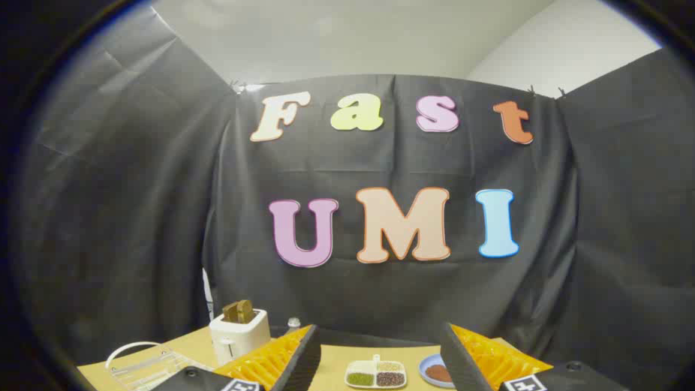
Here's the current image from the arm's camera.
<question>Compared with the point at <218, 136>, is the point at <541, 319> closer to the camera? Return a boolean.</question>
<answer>True</answer>
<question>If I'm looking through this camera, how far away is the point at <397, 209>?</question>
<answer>880 millimetres</answer>
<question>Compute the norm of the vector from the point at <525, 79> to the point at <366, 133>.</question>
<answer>1312 millimetres</answer>
